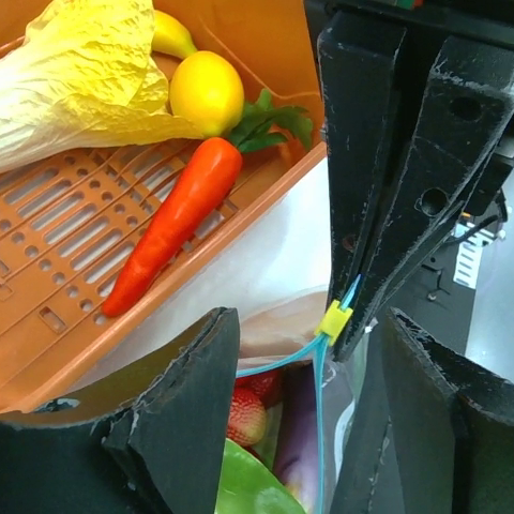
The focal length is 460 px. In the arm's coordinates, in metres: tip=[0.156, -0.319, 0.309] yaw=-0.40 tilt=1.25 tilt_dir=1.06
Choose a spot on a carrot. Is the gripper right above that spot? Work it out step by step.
Carrot: pixel (174, 218)
Going straight down, the gripper lands at: (210, 393)
Error right in the image ~ -0.046 m
Error up in the image ~ 0.134 m
Image right, in the arm's axes = (cos(yaw), sin(yaw)) = (cos(-0.40), sin(-0.40)) = (0.921, -0.389)
Image up, in the arm's axes = (-sin(yaw), cos(yaw)) = (0.389, 0.921)
Move = error right * image right + error up * image up = -0.046 * (0.921, -0.389) + 0.134 * (0.389, 0.921) = (0.010, 0.141) m
New position = tip + move = (0.156, -0.319) + (0.010, 0.141) = (0.166, -0.178) m
Length of the move = sqrt(0.010**2 + 0.141**2) = 0.141 m
Lined up (within 0.02 m)? 0.141 >= 0.02, so no
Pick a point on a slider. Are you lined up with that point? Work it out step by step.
Slider: pixel (335, 318)
Going straight down, the gripper lands at: (210, 393)
Error right in the image ~ 0.014 m
Error up in the image ~ 0.004 m
Image right, in the arm's axes = (cos(yaw), sin(yaw)) = (cos(-0.40), sin(-0.40)) = (0.921, -0.389)
Image up, in the arm's axes = (-sin(yaw), cos(yaw)) = (0.389, 0.921)
Move = error right * image right + error up * image up = 0.014 * (0.921, -0.389) + 0.004 * (0.389, 0.921) = (0.014, -0.002) m
New position = tip + move = (0.156, -0.319) + (0.014, -0.002) = (0.170, -0.321) m
Length of the move = sqrt(0.014**2 + (-0.002)**2) = 0.014 m
Lined up (within 0.02 m)? 0.014 < 0.02, so yes
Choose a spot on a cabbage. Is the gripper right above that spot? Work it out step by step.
Cabbage: pixel (35, 96)
Going straight down, the gripper lands at: (210, 393)
Error right in the image ~ -0.153 m
Error up in the image ~ 0.198 m
Image right, in the arm's axes = (cos(yaw), sin(yaw)) = (cos(-0.40), sin(-0.40)) = (0.921, -0.389)
Image up, in the arm's axes = (-sin(yaw), cos(yaw)) = (0.389, 0.921)
Move = error right * image right + error up * image up = -0.153 * (0.921, -0.389) + 0.198 * (0.389, 0.921) = (-0.064, 0.242) m
New position = tip + move = (0.156, -0.319) + (-0.064, 0.242) = (0.092, -0.077) m
Length of the move = sqrt((-0.064)**2 + 0.242**2) = 0.250 m
Lined up (within 0.02 m)? 0.250 >= 0.02, so no
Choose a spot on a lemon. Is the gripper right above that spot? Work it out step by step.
Lemon: pixel (207, 91)
Going straight down, the gripper lands at: (210, 393)
Error right in the image ~ -0.030 m
Error up in the image ~ 0.248 m
Image right, in the arm's axes = (cos(yaw), sin(yaw)) = (cos(-0.40), sin(-0.40)) = (0.921, -0.389)
Image up, in the arm's axes = (-sin(yaw), cos(yaw)) = (0.389, 0.921)
Move = error right * image right + error up * image up = -0.030 * (0.921, -0.389) + 0.248 * (0.389, 0.921) = (0.069, 0.240) m
New position = tip + move = (0.156, -0.319) + (0.069, 0.240) = (0.225, -0.079) m
Length of the move = sqrt(0.069**2 + 0.240**2) = 0.250 m
Lined up (within 0.02 m)? 0.250 >= 0.02, so no
